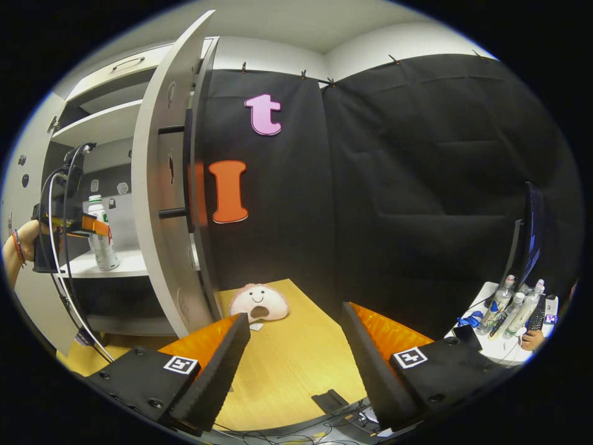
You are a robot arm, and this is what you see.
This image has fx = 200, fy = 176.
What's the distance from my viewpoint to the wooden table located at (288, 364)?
45.5 cm
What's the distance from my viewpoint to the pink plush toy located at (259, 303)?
65.1 cm
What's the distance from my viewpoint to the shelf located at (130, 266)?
34.3 cm
